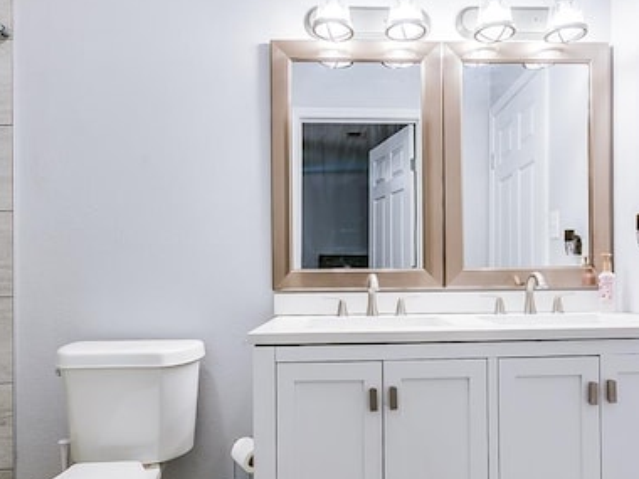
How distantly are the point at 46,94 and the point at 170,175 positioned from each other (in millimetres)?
490

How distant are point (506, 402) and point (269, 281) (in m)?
0.93

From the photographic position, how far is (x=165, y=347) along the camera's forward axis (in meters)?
1.77

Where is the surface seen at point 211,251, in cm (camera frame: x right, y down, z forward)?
(-37, 4, 195)

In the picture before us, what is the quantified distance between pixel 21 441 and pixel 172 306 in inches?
26.8

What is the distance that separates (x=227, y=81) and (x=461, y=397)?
131 cm

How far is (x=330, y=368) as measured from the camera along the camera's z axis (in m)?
1.31

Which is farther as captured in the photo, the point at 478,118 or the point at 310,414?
the point at 478,118

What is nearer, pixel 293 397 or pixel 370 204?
pixel 293 397

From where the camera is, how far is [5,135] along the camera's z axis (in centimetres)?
198

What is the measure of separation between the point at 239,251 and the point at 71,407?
698 mm

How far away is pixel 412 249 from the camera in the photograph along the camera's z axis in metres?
1.92

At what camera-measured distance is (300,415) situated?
1304mm

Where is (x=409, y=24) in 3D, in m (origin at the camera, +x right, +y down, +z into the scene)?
(0.30, -0.71, 1.86)

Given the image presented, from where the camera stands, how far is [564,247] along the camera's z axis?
6.23 ft

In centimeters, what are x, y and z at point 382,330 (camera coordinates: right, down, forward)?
(15, 22, 134)

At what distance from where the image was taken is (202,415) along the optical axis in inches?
75.9

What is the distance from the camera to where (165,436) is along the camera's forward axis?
68.0 inches

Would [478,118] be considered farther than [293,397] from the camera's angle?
Yes

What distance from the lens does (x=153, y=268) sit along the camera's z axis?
196 cm

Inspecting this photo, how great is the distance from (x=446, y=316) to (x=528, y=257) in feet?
1.23
